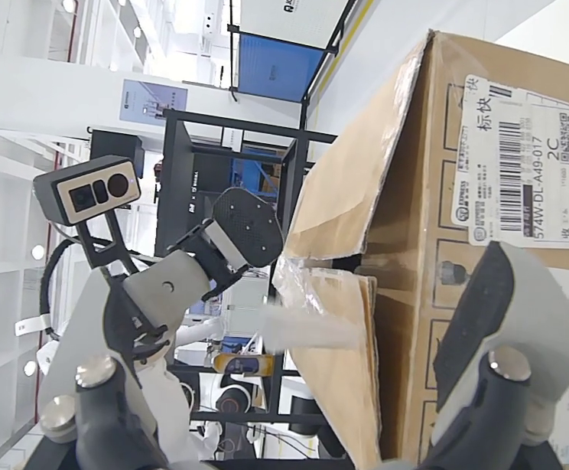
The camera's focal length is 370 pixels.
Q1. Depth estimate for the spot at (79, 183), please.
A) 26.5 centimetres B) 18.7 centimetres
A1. A

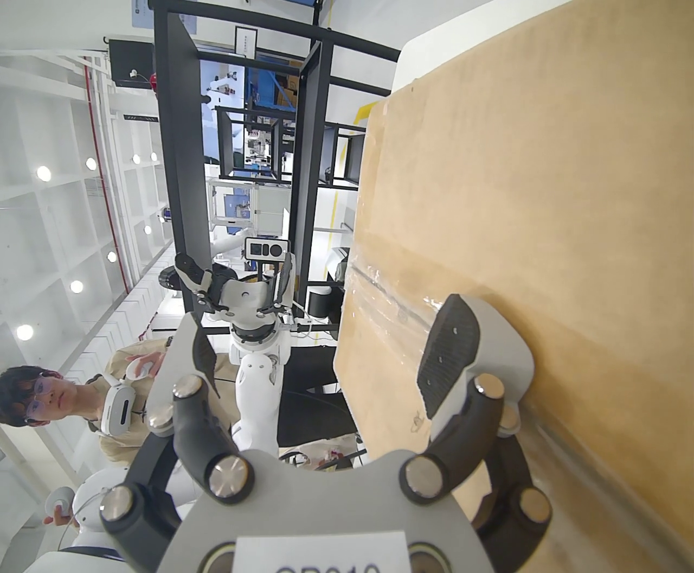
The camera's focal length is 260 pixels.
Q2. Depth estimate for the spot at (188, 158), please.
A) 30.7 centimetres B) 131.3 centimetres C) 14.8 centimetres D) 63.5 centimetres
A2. D

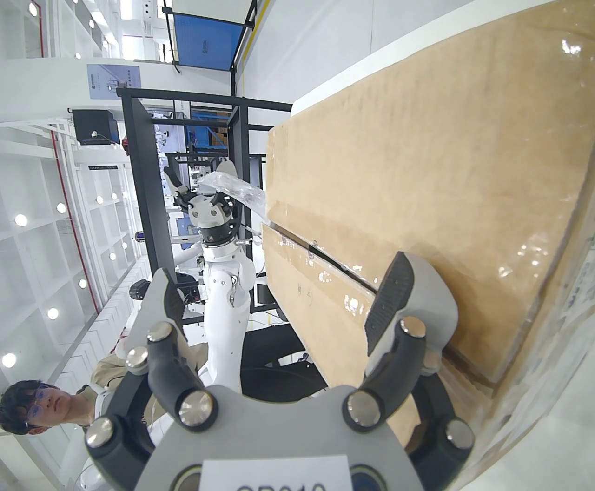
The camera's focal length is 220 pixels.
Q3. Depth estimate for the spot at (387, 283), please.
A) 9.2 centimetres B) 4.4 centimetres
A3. A

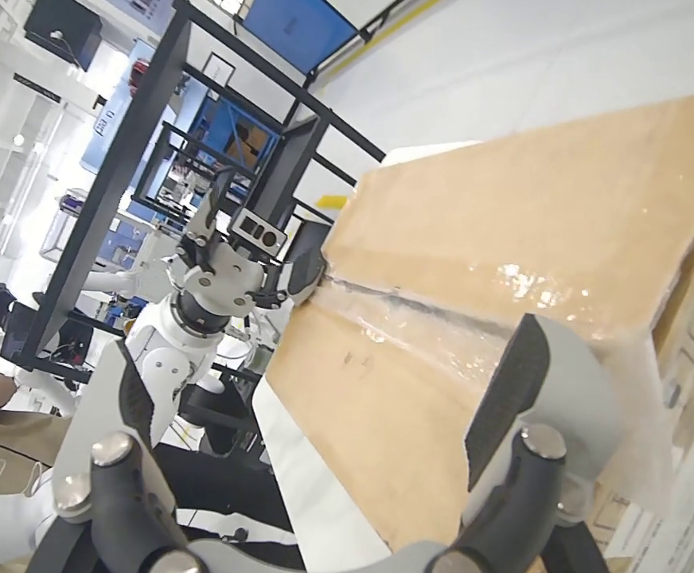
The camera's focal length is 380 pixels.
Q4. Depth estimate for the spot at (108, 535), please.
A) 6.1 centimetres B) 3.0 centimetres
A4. A

